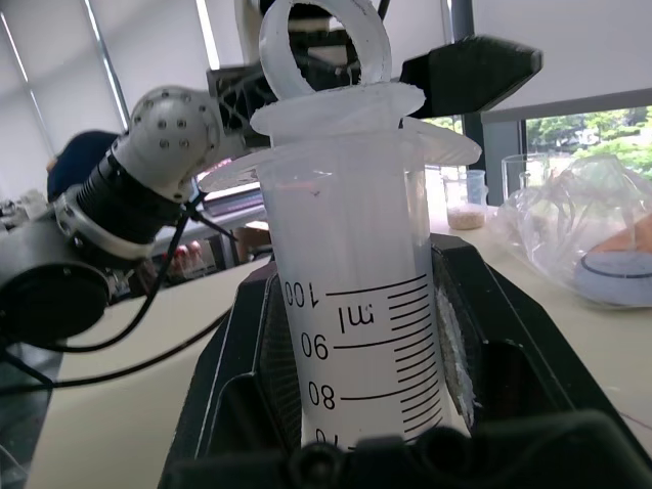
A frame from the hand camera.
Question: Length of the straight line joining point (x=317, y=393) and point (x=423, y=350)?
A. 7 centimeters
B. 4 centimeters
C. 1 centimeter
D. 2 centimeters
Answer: D

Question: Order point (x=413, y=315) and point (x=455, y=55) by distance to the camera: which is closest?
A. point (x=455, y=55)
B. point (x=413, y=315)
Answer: B

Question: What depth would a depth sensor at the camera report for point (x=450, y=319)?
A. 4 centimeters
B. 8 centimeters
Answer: B

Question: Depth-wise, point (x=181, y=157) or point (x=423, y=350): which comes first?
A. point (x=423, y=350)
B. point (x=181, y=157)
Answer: A

